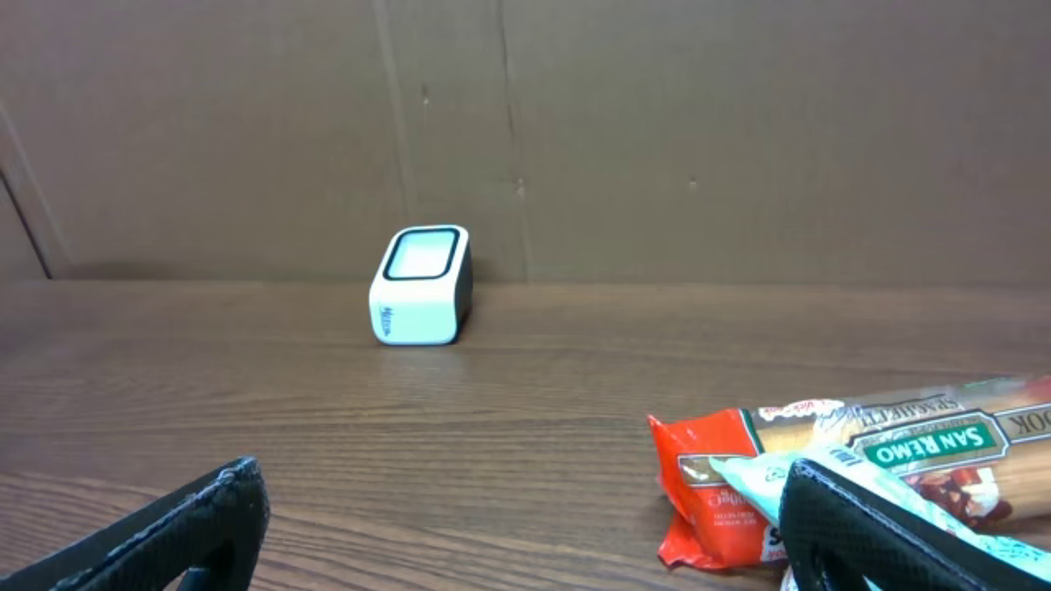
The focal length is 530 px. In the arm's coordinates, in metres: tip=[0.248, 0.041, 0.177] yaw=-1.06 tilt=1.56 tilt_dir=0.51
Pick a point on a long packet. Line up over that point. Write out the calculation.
Long packet: pixel (954, 437)
Going straight down, the gripper lands: below the picture
Error right in the picture: about 0.224 m
Error up in the picture: about 0.159 m
Picture right, in the arm's axes = (cos(yaw), sin(yaw)) = (cos(-1.06), sin(-1.06)) = (0.489, -0.872)
Picture up, in the arm's axes = (-sin(yaw), cos(yaw)) = (0.872, 0.489)
Move = error right * picture right + error up * picture up = 0.224 * (0.489, -0.872) + 0.159 * (0.872, 0.489) = (0.248, -0.118) m
Goal = tip + move = (0.248, 0.041) + (0.248, -0.118) = (0.496, -0.077) m
Distance to move = sqrt(0.248^2 + (-0.118)^2) = 0.275 m
Lined up to begin with (within 0.02 m)? 0.275 >= 0.02, so no
